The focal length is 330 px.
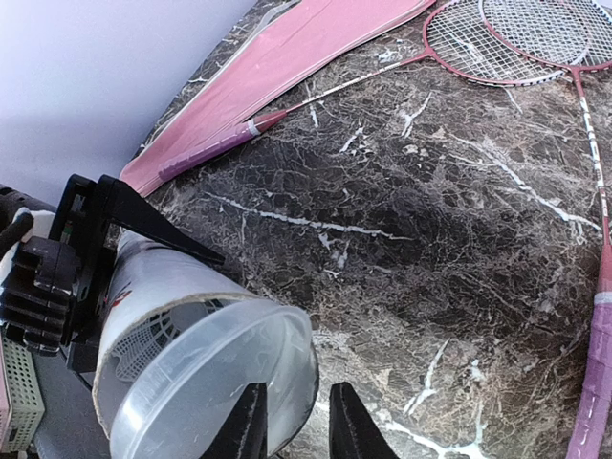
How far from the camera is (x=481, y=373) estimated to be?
0.219m

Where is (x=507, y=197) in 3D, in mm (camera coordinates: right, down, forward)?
(193, -30, 258)

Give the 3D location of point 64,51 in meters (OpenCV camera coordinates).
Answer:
(-0.418, -0.321, 0.425)

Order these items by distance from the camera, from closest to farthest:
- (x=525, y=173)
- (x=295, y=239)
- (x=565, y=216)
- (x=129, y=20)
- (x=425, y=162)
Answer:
(x=565, y=216) < (x=525, y=173) < (x=425, y=162) < (x=295, y=239) < (x=129, y=20)

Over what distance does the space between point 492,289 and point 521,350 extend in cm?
5.8

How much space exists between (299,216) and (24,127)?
0.524 metres

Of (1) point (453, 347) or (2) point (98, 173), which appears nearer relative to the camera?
(1) point (453, 347)

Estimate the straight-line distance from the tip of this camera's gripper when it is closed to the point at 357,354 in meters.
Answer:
0.195

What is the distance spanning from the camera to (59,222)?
14.4 cm

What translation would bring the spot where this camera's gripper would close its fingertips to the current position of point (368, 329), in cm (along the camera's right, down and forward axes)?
(6.3, 3.6, 18.3)

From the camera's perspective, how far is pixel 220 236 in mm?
394

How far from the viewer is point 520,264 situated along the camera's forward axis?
234mm

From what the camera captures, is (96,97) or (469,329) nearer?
(469,329)

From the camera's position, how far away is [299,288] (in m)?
0.322

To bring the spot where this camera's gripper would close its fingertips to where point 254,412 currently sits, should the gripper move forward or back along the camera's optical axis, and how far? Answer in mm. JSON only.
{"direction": "back", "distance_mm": 18}

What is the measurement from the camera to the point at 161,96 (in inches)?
23.98

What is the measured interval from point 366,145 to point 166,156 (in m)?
0.324

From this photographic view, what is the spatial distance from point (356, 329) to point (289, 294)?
0.258 ft

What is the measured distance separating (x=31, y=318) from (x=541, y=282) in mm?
324

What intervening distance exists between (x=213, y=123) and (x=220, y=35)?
33.3 centimetres

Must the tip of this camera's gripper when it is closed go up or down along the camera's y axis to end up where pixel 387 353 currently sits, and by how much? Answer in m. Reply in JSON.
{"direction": "down", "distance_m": 0.054}

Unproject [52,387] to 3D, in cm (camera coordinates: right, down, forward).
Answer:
(-48.0, 30.9, 46.6)

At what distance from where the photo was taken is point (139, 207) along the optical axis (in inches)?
6.44

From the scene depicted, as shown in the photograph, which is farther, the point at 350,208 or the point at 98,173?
the point at 98,173

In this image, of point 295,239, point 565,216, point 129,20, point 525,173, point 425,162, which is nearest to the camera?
point 565,216

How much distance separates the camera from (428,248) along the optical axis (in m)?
0.278

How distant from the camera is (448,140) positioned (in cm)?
30.4
